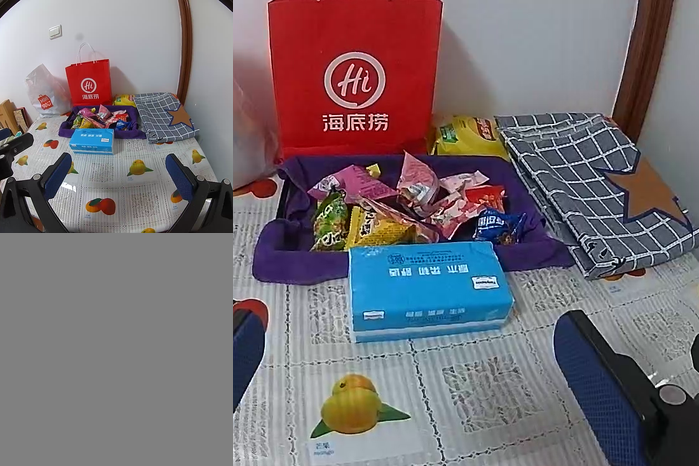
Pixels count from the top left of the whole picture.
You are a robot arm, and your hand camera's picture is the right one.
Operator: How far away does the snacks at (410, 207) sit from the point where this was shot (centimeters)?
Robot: 49.6 cm
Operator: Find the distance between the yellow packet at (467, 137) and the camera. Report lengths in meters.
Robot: 0.638 m
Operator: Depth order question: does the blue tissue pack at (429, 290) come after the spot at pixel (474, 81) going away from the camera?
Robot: no
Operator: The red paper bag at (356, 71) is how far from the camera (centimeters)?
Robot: 48.0 cm
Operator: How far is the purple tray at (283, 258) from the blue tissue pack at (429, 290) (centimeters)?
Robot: 16.7 cm
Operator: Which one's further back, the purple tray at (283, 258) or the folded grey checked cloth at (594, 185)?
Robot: the folded grey checked cloth
